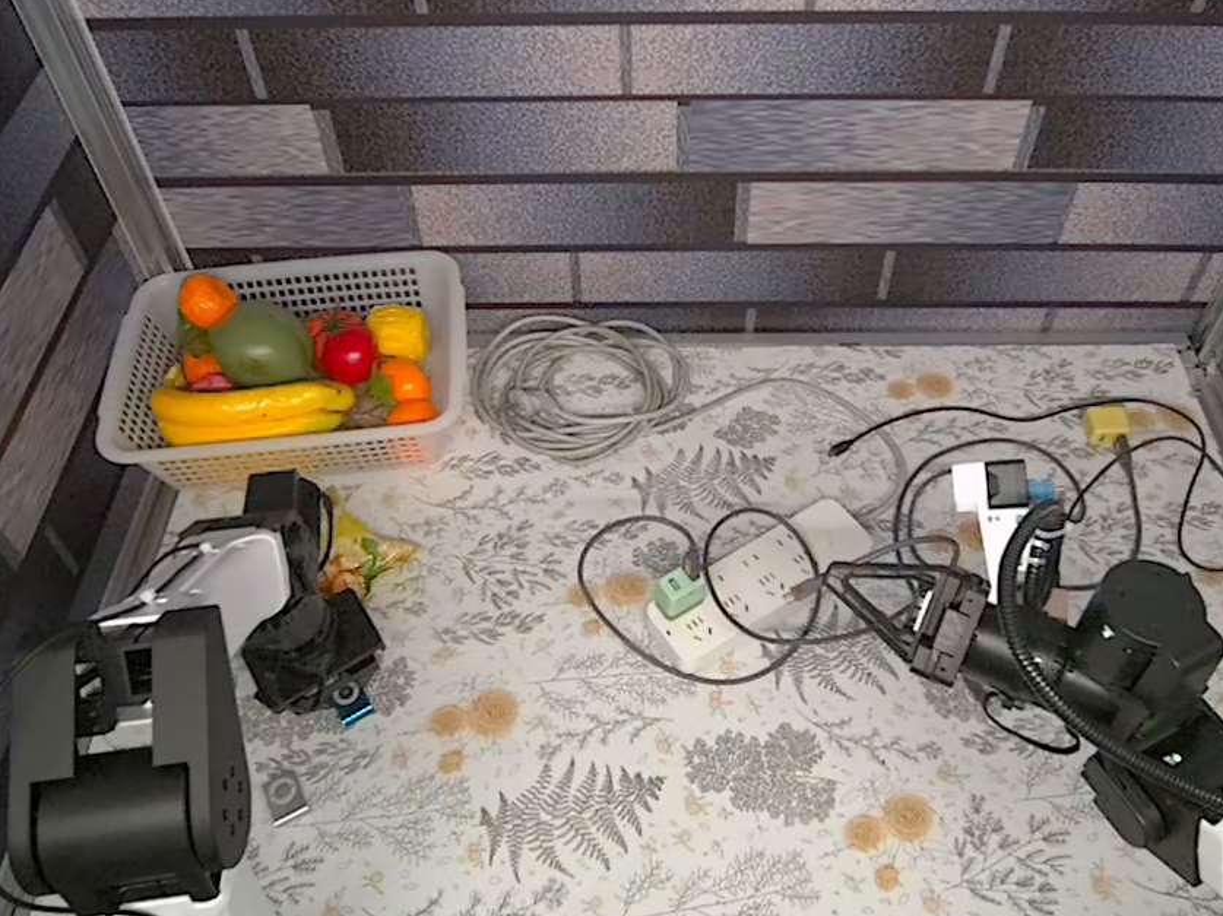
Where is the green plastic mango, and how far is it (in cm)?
(259, 344), 110.1 cm
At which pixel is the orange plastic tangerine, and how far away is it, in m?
(209, 300), 1.107 m
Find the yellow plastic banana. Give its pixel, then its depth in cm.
(196, 414), 107.4 cm
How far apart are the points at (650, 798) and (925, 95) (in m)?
0.711
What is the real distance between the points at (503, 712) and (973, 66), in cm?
75.2
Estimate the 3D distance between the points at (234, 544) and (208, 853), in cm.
23.3
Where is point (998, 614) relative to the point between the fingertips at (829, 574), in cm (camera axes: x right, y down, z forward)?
9.8, 1.8, -5.3
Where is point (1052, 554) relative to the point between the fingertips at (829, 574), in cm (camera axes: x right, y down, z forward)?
14.2, -1.7, -2.6
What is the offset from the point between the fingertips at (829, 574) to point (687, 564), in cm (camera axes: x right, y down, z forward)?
-9.0, 1.9, 21.8
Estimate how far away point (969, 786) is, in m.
0.906
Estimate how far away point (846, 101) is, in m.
1.049
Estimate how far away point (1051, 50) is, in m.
1.006
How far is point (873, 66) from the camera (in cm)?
102.1
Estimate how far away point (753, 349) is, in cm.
124.2
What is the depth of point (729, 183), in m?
1.123
